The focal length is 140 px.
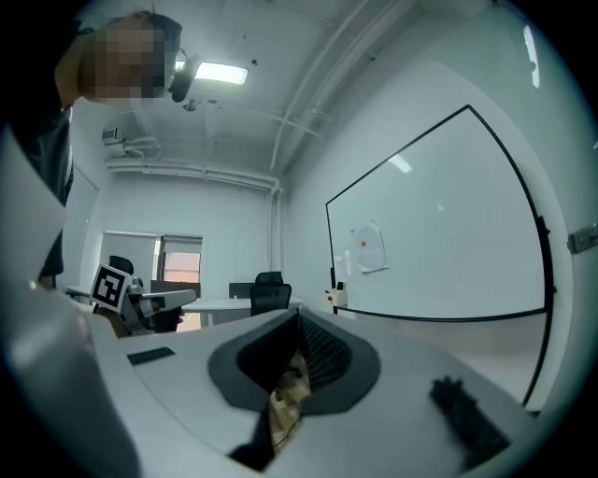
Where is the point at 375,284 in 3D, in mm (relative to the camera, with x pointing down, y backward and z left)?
(274, -749, -444)

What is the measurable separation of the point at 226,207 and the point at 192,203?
0.63 m

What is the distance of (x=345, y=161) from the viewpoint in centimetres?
148.1

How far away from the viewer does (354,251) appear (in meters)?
0.92

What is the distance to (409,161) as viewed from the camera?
0.58 meters

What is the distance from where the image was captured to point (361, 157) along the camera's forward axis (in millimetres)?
1265

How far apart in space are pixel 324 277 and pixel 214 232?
6.301ft

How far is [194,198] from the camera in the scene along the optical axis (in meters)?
2.16

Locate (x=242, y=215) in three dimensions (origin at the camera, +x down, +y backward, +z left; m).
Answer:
(-0.420, -2.477, 1.061)

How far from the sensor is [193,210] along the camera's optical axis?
211.1cm

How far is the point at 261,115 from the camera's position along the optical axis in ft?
6.33

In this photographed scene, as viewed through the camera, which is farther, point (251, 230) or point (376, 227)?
point (251, 230)

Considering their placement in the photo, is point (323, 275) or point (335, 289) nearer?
point (335, 289)

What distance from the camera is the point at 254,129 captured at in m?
2.19

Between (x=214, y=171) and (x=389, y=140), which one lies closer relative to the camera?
(x=389, y=140)

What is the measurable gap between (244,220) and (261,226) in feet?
1.07

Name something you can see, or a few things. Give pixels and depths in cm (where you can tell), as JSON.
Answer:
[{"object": "paper", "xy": [371, 247], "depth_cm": 80.1}, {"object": "whiteboard", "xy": [448, 234]}]

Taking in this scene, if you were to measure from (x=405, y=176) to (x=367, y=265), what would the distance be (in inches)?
21.84
